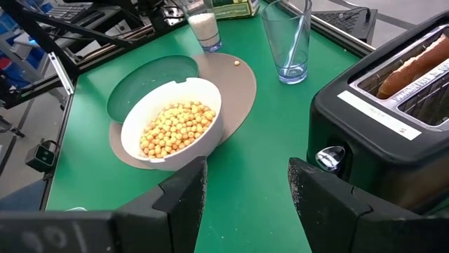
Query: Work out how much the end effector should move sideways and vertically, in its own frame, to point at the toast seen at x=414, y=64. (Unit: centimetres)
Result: 17.7 cm right and 3.5 cm up
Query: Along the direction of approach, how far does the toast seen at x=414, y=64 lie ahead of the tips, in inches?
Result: 5.5 in
